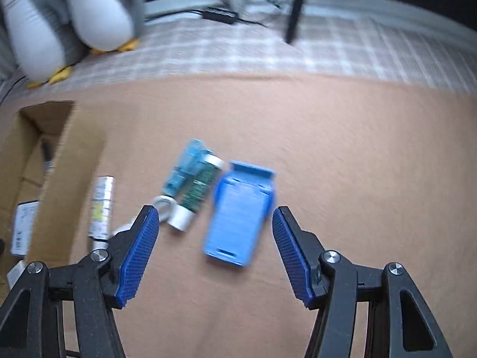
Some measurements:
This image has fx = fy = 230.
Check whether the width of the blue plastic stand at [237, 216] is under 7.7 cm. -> yep
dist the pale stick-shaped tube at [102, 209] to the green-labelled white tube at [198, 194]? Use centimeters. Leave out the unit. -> 10.3
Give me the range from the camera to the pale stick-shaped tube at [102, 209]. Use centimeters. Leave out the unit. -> 21.0
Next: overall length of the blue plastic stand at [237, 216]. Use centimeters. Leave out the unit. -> 7.9
